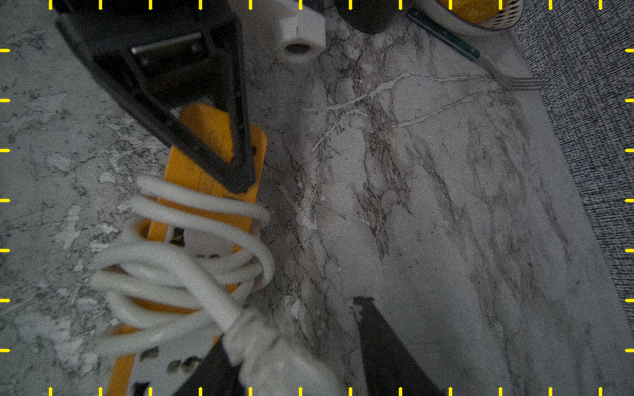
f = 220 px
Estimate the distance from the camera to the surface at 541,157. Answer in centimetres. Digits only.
30.2

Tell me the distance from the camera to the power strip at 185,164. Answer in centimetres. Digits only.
12.5

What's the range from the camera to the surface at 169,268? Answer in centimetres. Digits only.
8.7

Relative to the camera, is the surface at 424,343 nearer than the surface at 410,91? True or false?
True.

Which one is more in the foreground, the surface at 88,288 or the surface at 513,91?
surface at 88,288

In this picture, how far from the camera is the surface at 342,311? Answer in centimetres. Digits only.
18.2

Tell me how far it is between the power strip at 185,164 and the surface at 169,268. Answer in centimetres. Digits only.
5.9

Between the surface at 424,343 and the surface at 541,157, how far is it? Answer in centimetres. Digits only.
29.5

